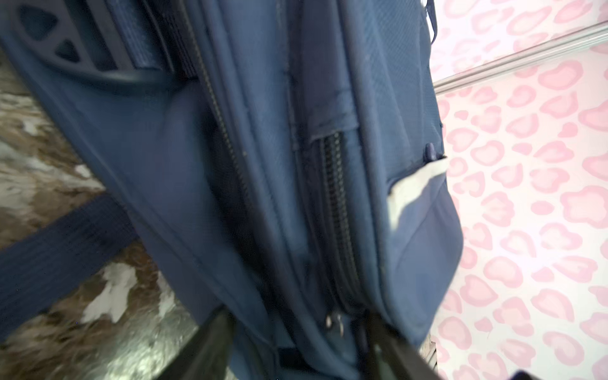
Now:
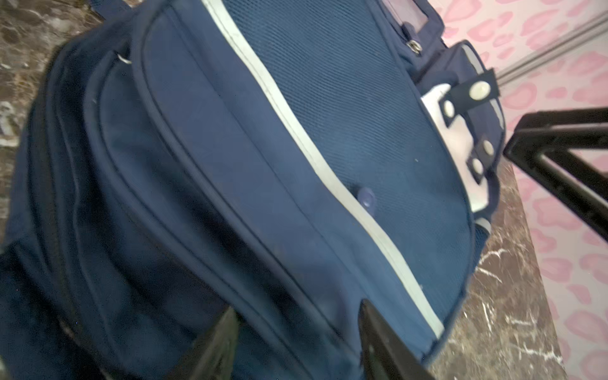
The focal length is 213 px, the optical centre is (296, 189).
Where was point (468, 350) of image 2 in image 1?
hidden
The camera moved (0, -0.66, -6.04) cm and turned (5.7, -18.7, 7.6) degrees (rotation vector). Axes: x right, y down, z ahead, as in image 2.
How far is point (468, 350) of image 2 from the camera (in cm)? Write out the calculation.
Match in image 1: hidden, so can't triangulate
Depth ≈ 29.5 cm
